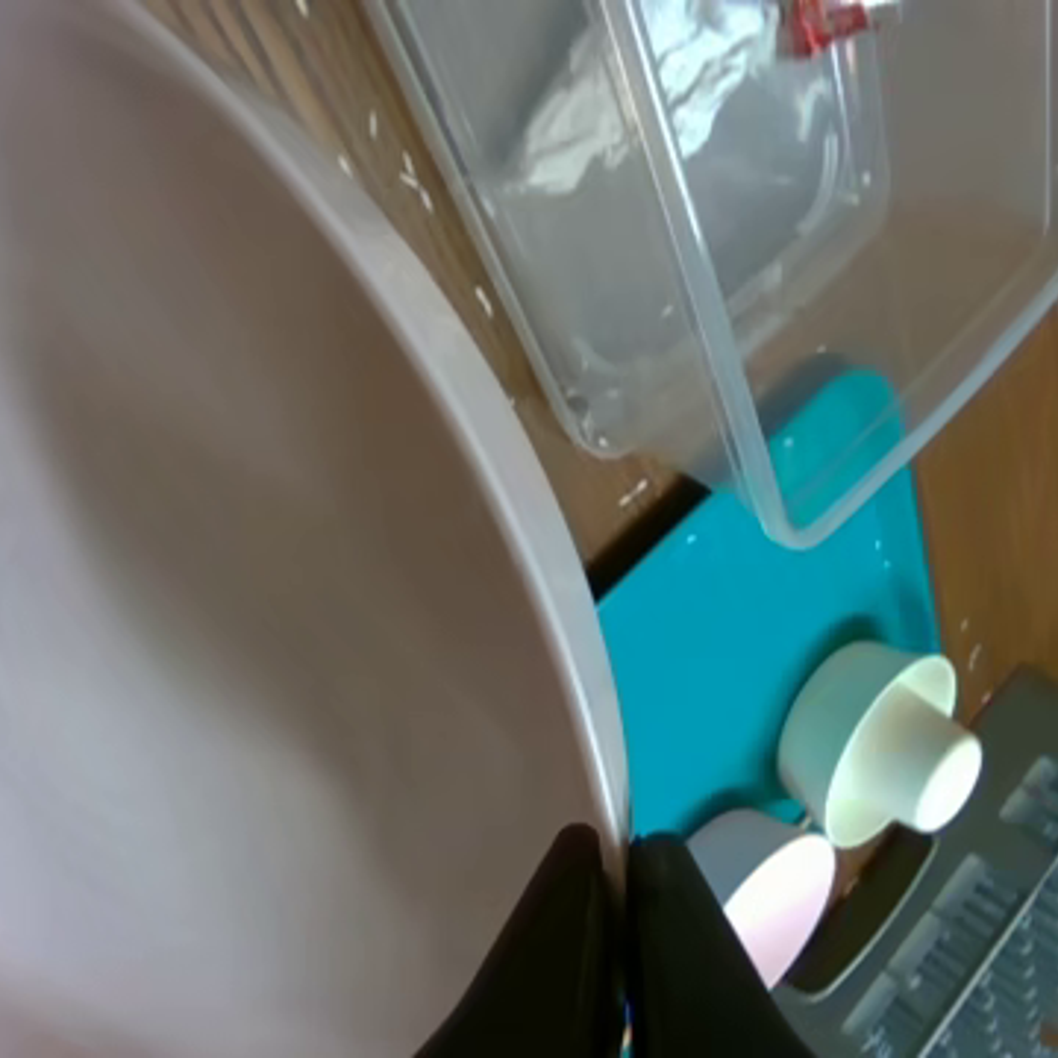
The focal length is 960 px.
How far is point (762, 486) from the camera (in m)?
0.269
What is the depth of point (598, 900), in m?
0.077
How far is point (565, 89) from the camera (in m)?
0.280
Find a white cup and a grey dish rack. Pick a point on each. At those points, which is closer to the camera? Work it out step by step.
White cup: pixel (883, 762), depth ≈ 49.3 cm
Grey dish rack: pixel (980, 930), depth ≈ 65.0 cm
Depths: 49.3 < 65.0
Closer: white cup
